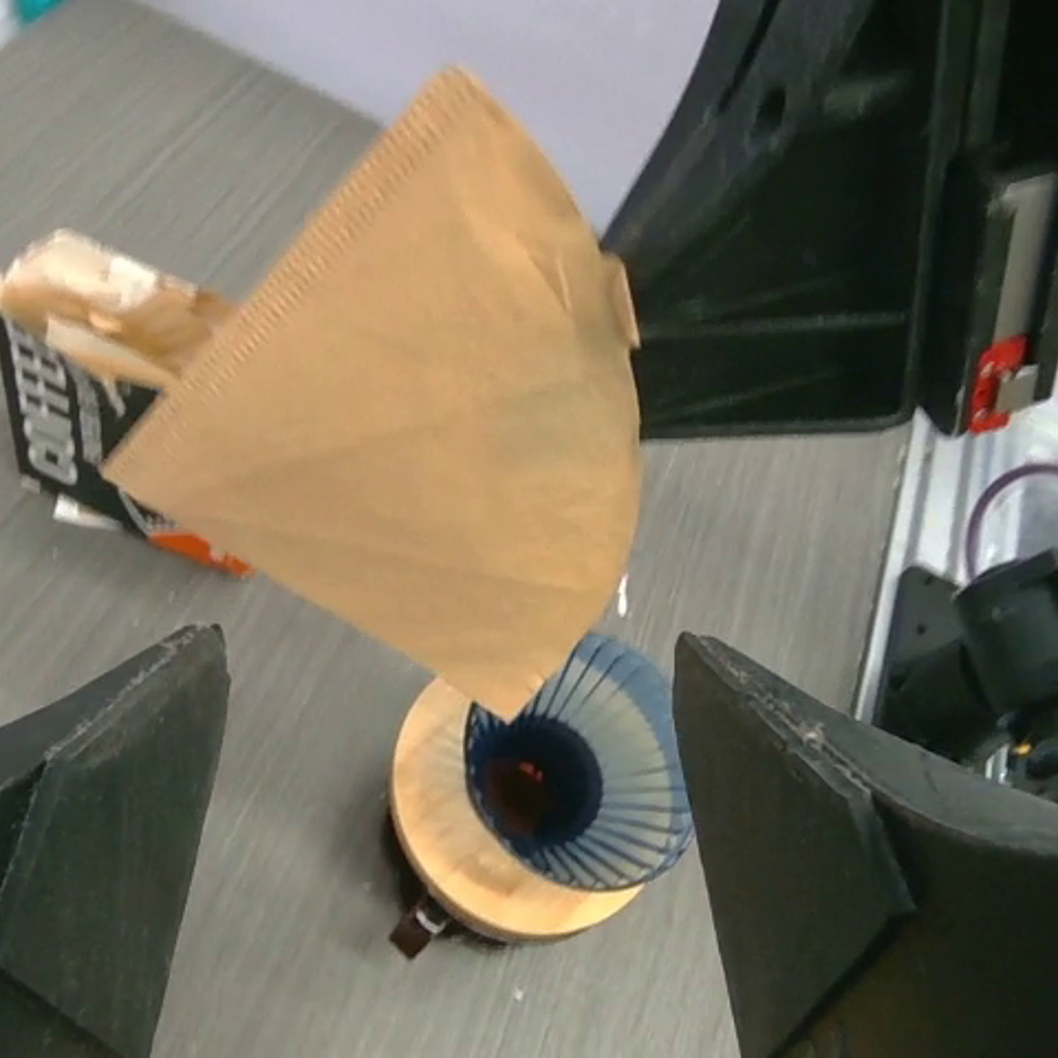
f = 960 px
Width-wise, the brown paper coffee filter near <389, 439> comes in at 9.2 centimeters.
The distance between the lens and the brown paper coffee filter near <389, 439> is 18.9 centimeters.
